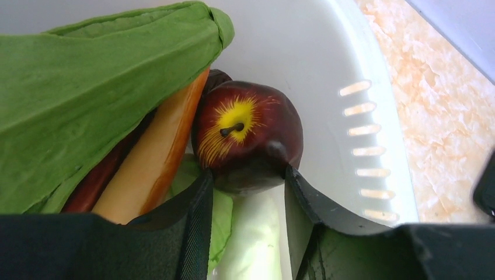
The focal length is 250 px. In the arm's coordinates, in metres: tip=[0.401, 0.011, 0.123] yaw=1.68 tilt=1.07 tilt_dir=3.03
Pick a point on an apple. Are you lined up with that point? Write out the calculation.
Apple: pixel (246, 133)
Where the gripper would land, going straight down: (251, 172)
Gap right in the image ~ -0.010 m
Gap up in the image ~ 0.020 m
Image right, in the arm's axes = (cos(yaw), sin(yaw)) = (cos(1.68), sin(1.68)) = (-0.109, 0.994)
Image up, in the arm's axes = (-sin(yaw), cos(yaw)) = (-0.994, -0.109)
Move = gap right * image right + gap up * image up = -0.010 * (-0.109, 0.994) + 0.020 * (-0.994, -0.109) = (-0.019, -0.012) m
New position = tip + move = (0.401, 0.011) + (-0.019, -0.012) = (0.382, -0.001) m
Length of the move = sqrt((-0.019)**2 + (-0.012)**2) = 0.022 m
Lined up (within 0.02 m)? 0.022 >= 0.02, so no
